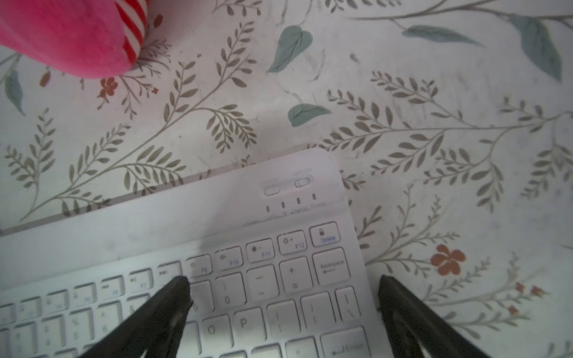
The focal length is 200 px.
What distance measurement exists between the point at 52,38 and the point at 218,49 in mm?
72

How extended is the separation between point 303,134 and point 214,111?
0.177 ft

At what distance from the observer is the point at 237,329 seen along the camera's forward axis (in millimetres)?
104

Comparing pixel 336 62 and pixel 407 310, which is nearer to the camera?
pixel 407 310

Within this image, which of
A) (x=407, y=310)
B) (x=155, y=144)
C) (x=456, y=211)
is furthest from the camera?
(x=155, y=144)

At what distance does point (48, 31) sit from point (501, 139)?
0.21m

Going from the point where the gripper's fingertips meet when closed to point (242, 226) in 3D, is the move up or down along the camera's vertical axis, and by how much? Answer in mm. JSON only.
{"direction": "up", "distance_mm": 25}

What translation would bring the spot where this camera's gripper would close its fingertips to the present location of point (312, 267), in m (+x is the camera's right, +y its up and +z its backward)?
(0.014, 0.006, -0.008)

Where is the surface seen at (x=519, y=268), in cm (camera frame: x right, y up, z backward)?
(11.1, -4.1, -9.4)

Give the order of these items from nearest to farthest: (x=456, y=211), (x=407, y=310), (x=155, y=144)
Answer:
(x=407, y=310) < (x=456, y=211) < (x=155, y=144)

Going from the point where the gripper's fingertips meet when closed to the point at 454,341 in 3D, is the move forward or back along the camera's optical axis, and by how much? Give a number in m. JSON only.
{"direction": "back", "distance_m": 0.035}

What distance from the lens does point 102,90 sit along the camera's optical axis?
5.03 inches

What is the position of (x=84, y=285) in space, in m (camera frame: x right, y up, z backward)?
(-0.115, -0.059, -0.115)

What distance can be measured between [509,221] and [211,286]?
153 mm

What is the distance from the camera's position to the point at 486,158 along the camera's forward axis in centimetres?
10.1

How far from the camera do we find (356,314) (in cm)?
9.9

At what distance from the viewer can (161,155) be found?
11.9cm

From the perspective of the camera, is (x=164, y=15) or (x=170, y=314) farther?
(x=164, y=15)

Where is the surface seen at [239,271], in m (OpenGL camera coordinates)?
(-0.024, -0.048, -0.107)

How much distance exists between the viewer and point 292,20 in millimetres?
120

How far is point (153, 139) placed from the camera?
0.12 m

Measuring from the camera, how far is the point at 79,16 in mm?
85

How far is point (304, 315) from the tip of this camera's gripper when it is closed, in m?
0.02

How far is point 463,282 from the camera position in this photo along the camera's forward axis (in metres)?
0.10

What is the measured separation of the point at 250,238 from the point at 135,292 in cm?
7.1

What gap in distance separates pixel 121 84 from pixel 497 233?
0.22 metres

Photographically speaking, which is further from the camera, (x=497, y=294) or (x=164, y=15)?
(x=164, y=15)
